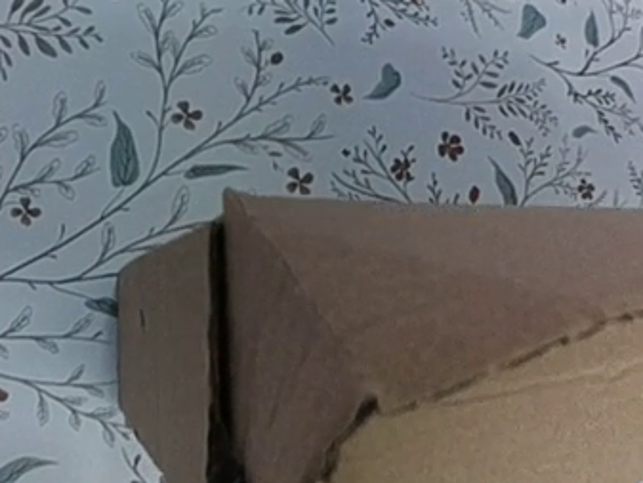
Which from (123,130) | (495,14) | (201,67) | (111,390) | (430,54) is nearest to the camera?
(111,390)

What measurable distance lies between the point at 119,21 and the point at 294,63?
0.300ft

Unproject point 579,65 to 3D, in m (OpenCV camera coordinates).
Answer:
(0.177, -0.113, 0.407)

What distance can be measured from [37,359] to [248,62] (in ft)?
0.570

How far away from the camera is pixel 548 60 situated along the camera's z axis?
0.396 m

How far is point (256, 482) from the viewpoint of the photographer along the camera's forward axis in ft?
0.288

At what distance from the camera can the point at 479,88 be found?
1.205 feet

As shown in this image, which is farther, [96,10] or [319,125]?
[319,125]

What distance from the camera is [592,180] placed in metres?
0.391

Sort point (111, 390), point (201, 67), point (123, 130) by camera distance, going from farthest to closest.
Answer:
point (201, 67) > point (123, 130) > point (111, 390)

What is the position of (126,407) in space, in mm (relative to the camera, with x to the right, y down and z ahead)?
(-73, 65, 239)

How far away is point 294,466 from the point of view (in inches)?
2.97

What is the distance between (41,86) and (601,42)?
371 mm

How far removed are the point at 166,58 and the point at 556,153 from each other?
0.238 meters

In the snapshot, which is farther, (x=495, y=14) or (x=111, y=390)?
(x=495, y=14)

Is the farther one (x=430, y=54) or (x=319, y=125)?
(x=430, y=54)

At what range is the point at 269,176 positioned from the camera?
1.007 ft

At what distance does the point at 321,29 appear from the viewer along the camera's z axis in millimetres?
333

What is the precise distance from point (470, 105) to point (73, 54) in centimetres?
21.8

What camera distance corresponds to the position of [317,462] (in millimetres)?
70

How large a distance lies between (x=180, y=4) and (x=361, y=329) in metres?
0.279

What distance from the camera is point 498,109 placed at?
0.371 m

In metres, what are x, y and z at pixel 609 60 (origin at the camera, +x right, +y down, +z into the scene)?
(0.208, -0.122, 0.422)
